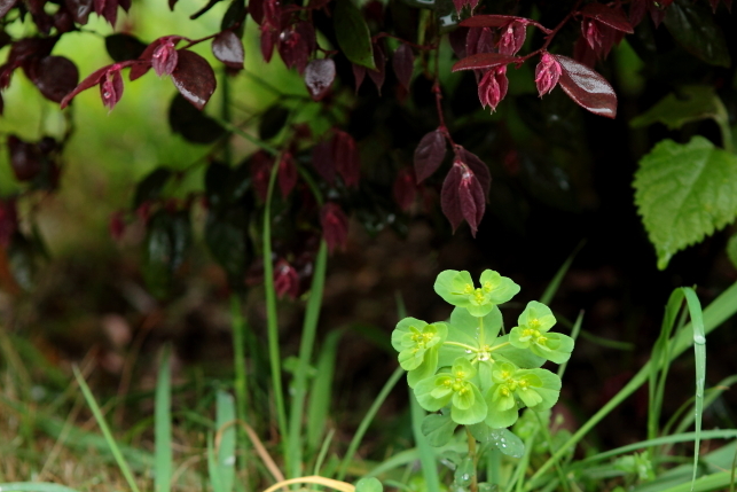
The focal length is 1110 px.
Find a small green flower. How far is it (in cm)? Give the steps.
Pixel: (476, 293)
Endpoints: (436, 288), (516, 294)
Size in pixels = √((516 − 436)² + (294 − 288)²) = 80 px
True size ≈ 3.1 cm
Distance from the camera = focal length × true size / size in pixels = 1110 × 3.1 / 80 = 43.0 cm
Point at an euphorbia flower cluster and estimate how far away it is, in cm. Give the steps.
Pixel: (483, 354)
Endpoints: (391, 336), (565, 361)
Size in pixels = √((565 − 391)² + (361 − 336)²) = 176 px
True size ≈ 6.8 cm
Distance from the camera = focal length × true size / size in pixels = 1110 × 6.8 / 176 = 42.9 cm
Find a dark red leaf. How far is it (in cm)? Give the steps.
Pixel: (462, 197)
Endpoints: (457, 159), (473, 236)
Size in pixels = √((473 − 457)² + (236 − 159)²) = 79 px
True size ≈ 3.2 cm
Distance from the camera = focal length × true size / size in pixels = 1110 × 3.2 / 79 = 45.0 cm
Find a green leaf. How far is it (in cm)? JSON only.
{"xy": [690, 193], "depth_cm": 52.1}
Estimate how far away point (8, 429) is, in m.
0.64
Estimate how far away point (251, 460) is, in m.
0.60
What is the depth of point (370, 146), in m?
0.56
